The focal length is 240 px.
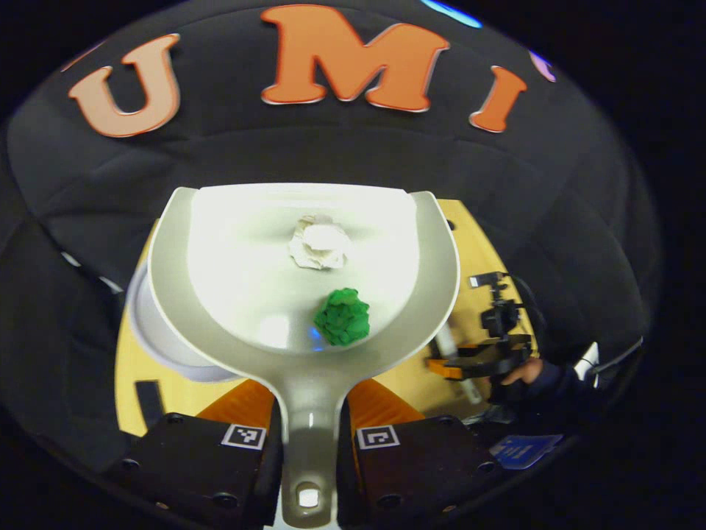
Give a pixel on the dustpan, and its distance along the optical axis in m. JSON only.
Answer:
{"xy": [248, 250], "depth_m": 0.158}

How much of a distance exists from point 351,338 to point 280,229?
101 millimetres

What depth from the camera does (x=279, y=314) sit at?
14.7 cm

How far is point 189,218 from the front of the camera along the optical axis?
143 millimetres

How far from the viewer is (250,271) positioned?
0.504 ft

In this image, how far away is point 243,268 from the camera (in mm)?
153

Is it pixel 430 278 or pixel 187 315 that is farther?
pixel 430 278

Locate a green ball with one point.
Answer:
(343, 316)

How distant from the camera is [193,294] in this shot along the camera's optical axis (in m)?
0.13

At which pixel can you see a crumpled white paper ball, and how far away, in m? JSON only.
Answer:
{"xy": [318, 241], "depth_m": 0.154}

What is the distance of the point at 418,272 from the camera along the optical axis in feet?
0.58

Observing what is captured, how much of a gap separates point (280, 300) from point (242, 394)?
77 mm

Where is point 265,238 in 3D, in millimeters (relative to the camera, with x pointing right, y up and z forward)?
(-63, 23, 163)

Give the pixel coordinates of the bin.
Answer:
(160, 330)

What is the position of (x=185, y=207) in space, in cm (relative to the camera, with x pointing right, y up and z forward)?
(-12.2, 5.0, 13.8)

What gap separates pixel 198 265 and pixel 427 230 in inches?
6.96

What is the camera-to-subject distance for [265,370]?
0.354 feet

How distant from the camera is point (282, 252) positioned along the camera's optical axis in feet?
0.53

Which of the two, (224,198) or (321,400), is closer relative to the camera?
(321,400)

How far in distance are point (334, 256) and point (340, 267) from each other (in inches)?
0.43

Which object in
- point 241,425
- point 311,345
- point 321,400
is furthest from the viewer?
point 311,345
